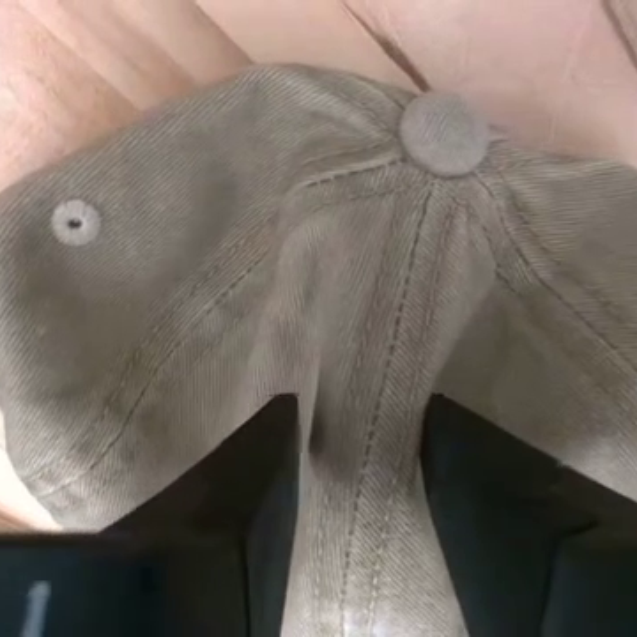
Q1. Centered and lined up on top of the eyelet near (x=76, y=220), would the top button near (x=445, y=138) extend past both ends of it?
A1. yes

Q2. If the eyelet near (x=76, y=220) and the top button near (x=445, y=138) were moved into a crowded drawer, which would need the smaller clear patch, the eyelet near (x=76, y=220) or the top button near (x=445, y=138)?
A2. the eyelet

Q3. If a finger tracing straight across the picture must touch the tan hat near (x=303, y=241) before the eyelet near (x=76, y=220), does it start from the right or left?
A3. right

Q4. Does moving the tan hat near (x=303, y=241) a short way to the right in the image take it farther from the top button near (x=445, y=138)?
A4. no

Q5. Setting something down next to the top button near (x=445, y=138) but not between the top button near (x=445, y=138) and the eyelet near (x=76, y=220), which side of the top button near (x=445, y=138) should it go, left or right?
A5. right

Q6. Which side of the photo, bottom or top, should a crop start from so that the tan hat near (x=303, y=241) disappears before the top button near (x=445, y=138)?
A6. bottom

